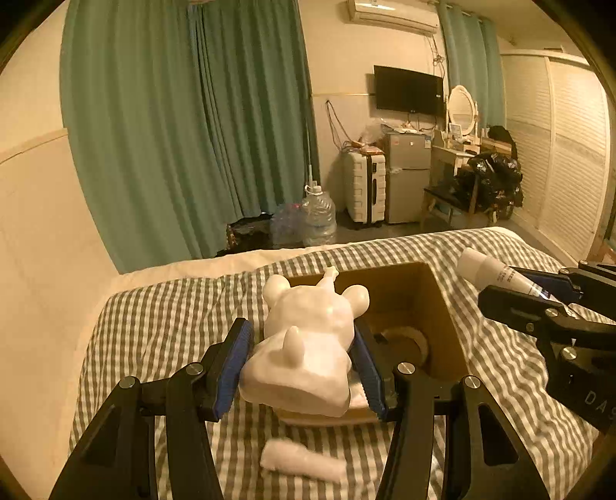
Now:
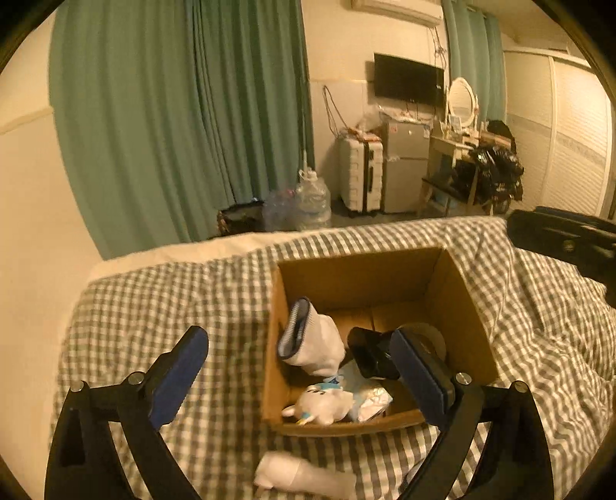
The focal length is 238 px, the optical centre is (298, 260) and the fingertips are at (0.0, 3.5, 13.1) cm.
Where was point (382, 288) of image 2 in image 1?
[374, 299]
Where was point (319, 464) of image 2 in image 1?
[315, 450]
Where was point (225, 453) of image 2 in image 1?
[235, 440]
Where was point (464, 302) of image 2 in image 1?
[442, 310]
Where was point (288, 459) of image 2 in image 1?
[289, 445]
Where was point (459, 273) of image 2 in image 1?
[439, 285]
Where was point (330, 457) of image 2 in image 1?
[326, 445]
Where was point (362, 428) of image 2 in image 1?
[354, 419]
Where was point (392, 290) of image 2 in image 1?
[384, 300]
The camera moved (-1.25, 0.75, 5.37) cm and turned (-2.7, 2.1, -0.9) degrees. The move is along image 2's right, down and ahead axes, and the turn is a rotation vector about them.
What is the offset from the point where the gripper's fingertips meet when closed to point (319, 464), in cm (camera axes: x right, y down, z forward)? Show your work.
Match in image 1: (315, 450)
Lens distortion: too large to triangulate
Depth by eye ~ 19.0 cm
Right of the camera ~ 2.3 cm
Down from the camera ~ 22.5 cm
Offset = (right, down, depth) - fingertips = (2.3, 22.5, 19.0) - (0.0, 3.5, 13.1) = (2.3, 19.0, 5.9) cm
Between the fingers? no
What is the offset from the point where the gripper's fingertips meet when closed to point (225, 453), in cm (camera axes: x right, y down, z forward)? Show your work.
Match in image 1: (235, 440)
Lens distortion: too large to triangulate
Depth by eye ~ 19.1 cm
Right of the camera ~ -8.2 cm
Down from the camera ~ 21.5 cm
Offset = (right, down, depth) - fingertips = (-8.2, 21.5, 19.1) - (0.0, 3.5, 13.1) = (-8.2, 18.0, 6.0) cm
Between the fingers? no
